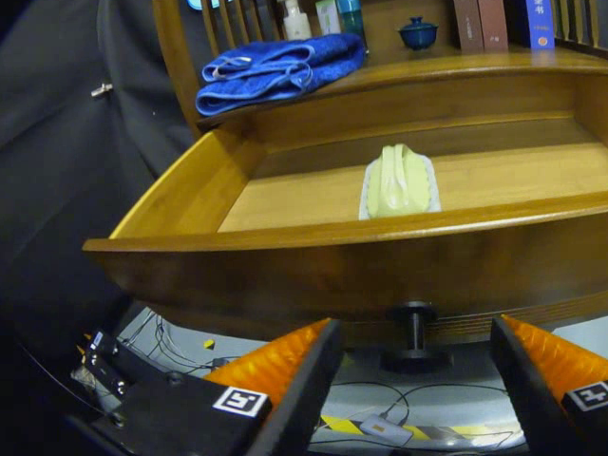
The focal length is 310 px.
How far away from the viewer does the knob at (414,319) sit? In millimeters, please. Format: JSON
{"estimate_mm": 140}

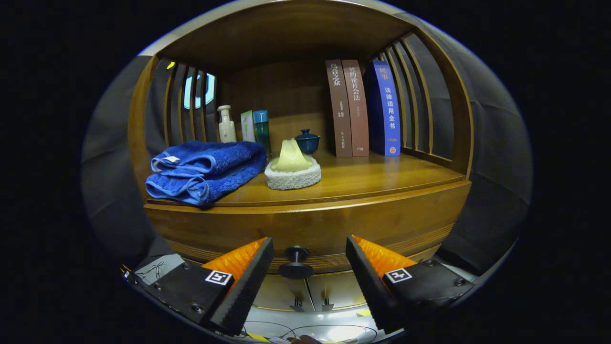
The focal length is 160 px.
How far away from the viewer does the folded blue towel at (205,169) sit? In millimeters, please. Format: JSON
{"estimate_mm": 164}

